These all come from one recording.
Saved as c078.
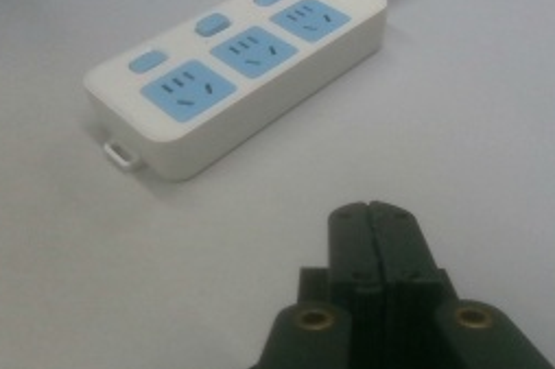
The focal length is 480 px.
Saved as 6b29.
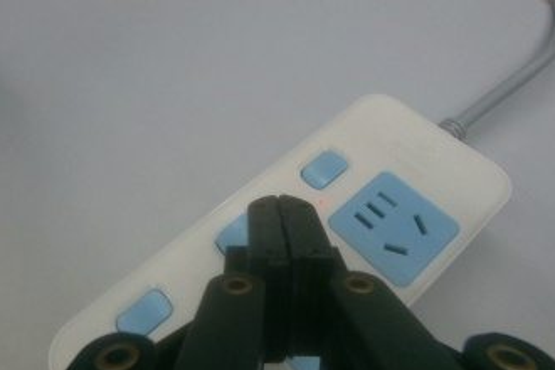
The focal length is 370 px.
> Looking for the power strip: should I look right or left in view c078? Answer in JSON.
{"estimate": "left"}
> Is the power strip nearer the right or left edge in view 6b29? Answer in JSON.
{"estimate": "right"}
